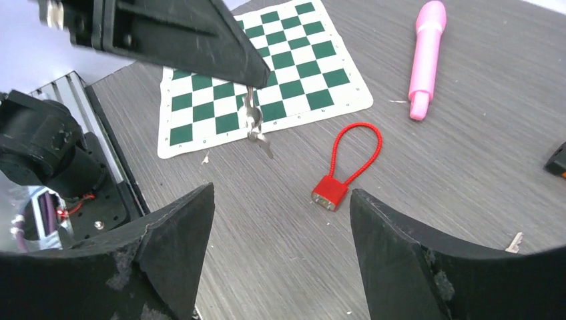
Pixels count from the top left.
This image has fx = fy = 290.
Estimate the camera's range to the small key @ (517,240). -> 29.7 cm
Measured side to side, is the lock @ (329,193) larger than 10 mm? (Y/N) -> Y
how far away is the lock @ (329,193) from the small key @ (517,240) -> 20.0 cm
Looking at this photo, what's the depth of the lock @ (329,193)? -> 33.7 cm
